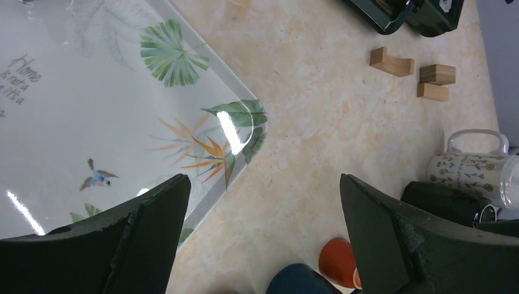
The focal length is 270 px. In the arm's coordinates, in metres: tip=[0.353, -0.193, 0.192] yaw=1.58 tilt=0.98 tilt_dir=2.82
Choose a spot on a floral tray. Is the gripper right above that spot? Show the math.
Floral tray: pixel (122, 110)
Spot straight below the gripper: (199, 168)
Offset right in the image ≈ -0.079 m
Offset up in the image ≈ 0.060 m
Image right, in the arm's axes = (cos(yaw), sin(yaw)) = (cos(1.58), sin(1.58)) = (-0.009, 1.000)
Image up, in the arm's axes = (-sin(yaw), cos(yaw)) = (-1.000, -0.009)
Move = offset right × image right + offset up × image up = -0.079 × (-0.009, 1.000) + 0.060 × (-1.000, -0.009) = (-0.059, -0.080) m
Target = tip + move = (0.353, -0.193) + (-0.059, -0.080) = (0.294, -0.273) m
Distance to move = √((-0.059)² + (-0.080)²) = 0.099 m
Lined up (within 0.02 m)? 0.099 ≥ 0.02, so no
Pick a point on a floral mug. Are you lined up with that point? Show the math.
Floral mug: pixel (471, 171)
Spot straight below the gripper: (199, 168)
Offset right in the image ≈ 0.433 m
Offset up in the image ≈ -0.012 m
Image right, in the arm's axes = (cos(yaw), sin(yaw)) = (cos(1.58), sin(1.58)) = (-0.009, 1.000)
Image up, in the arm's axes = (-sin(yaw), cos(yaw)) = (-1.000, -0.009)
Move = offset right × image right + offset up × image up = 0.433 × (-0.009, 1.000) + (-0.012) × (-1.000, -0.009) = (0.008, 0.433) m
Target = tip + move = (0.353, -0.193) + (0.008, 0.433) = (0.361, 0.240) m
Distance to move = √(0.008² + 0.433²) = 0.433 m
Lined up (within 0.02 m)? 0.433 ≥ 0.02, so no
